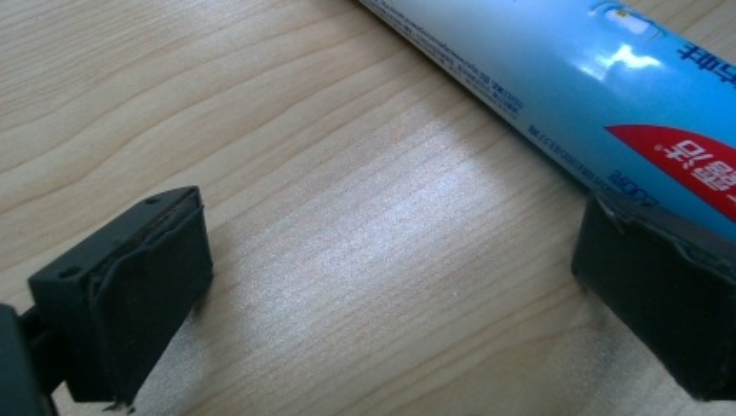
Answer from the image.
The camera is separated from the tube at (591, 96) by 3 inches.
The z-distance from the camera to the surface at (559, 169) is 4 inches.
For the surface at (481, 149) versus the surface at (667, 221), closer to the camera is the surface at (667, 221).
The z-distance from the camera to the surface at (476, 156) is 4 inches.
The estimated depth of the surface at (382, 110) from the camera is 5 inches.
